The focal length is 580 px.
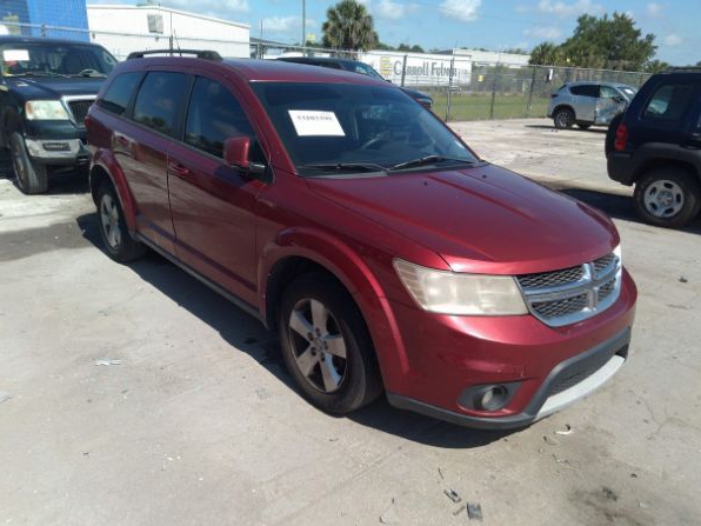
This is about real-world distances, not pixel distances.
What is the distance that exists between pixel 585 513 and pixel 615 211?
668 cm

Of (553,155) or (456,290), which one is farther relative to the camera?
(553,155)

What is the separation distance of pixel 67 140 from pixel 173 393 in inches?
211

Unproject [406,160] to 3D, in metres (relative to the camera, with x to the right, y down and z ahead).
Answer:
(0.35, -0.63, 3.56)

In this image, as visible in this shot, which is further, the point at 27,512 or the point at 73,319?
the point at 73,319

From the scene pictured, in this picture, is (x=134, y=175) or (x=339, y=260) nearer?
(x=339, y=260)

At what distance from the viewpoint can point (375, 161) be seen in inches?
135

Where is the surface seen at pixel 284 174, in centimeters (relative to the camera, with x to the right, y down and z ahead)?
(-37, -49, 319)

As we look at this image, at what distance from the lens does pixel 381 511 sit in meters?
2.51

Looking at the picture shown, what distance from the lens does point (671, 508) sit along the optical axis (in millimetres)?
2571

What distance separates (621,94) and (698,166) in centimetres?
1492

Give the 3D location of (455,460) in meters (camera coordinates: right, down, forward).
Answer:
(0.52, 0.98, 2.85)

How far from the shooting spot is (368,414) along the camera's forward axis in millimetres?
3192

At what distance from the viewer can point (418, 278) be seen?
2.51 metres

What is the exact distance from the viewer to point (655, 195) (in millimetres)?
7360

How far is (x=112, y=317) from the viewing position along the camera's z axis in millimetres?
4335

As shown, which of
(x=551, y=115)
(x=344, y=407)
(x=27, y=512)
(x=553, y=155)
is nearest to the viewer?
(x=27, y=512)

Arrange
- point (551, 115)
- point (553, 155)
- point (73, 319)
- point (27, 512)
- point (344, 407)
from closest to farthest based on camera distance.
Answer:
point (27, 512) < point (344, 407) < point (73, 319) < point (553, 155) < point (551, 115)

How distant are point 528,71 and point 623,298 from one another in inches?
1165

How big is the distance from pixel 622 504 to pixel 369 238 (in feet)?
5.44

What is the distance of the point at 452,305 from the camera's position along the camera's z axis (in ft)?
8.16

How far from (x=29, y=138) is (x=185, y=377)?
5.45m

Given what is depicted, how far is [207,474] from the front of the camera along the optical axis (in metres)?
2.69
